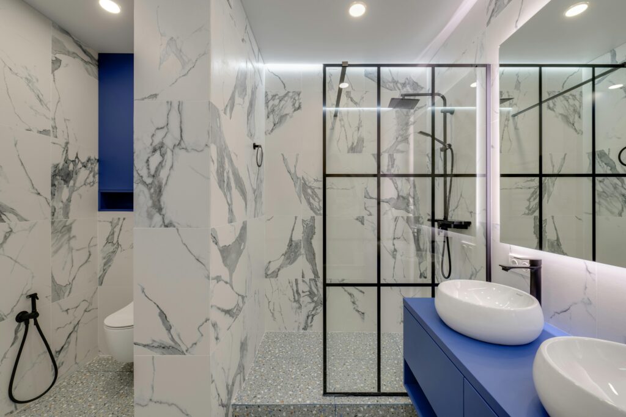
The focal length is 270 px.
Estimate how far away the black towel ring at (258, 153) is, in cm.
229.5
